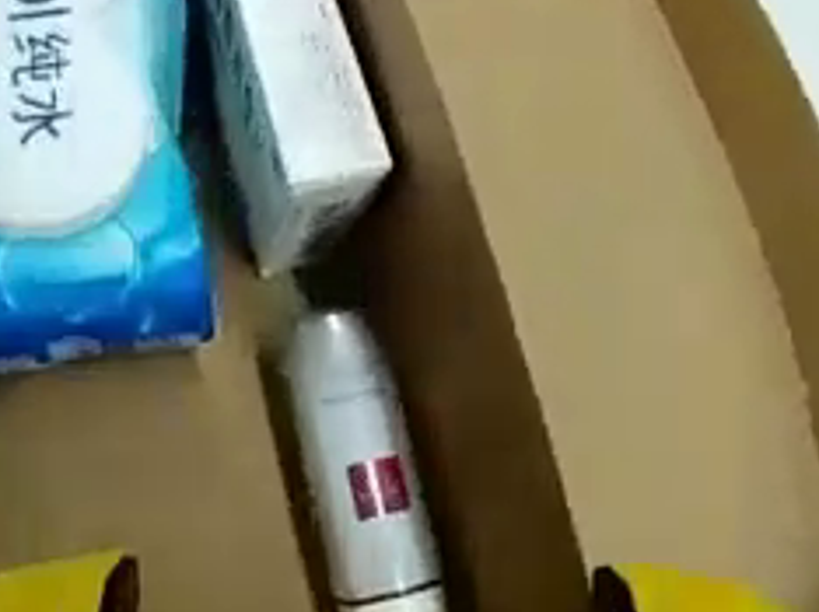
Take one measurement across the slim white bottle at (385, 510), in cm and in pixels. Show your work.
Physical span ~ 2.8 cm
Endpoints: (321, 526), (423, 502)
Span in pixels = sqrt((423 - 321)**2 + (526 - 502)**2) = 105 px
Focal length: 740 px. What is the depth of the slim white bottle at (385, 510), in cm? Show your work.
Depth = focal length * physical span / span in pixels = 740 * 2.8 / 105 = 19.7 cm
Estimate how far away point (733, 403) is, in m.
0.19
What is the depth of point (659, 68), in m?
0.24
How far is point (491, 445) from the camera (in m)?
0.16
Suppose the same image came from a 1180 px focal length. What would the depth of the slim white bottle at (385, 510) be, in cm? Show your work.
Depth = focal length * physical span / span in pixels = 1180 * 2.8 / 105 = 31.5 cm
